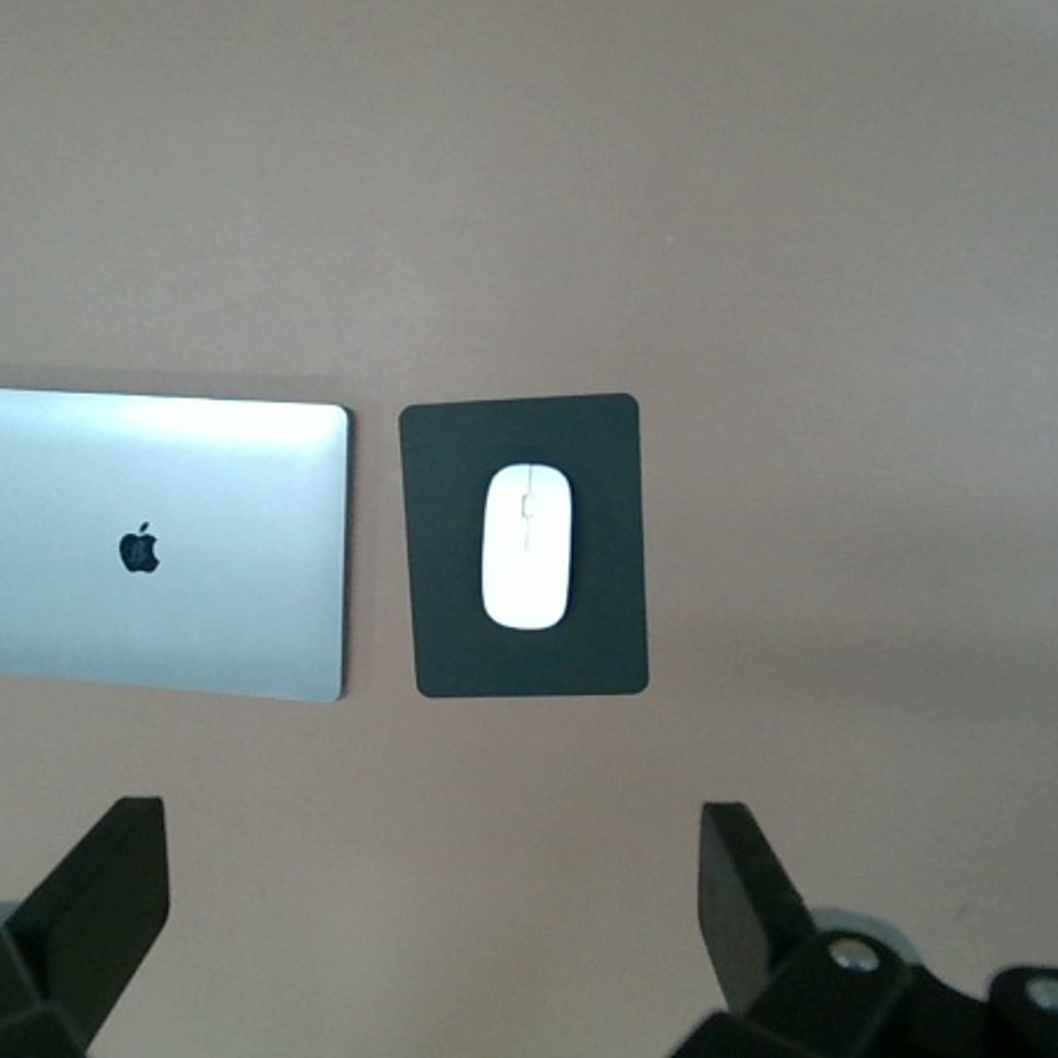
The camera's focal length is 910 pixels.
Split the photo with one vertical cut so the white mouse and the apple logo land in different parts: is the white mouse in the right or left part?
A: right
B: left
A

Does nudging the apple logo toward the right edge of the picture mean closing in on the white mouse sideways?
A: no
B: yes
B

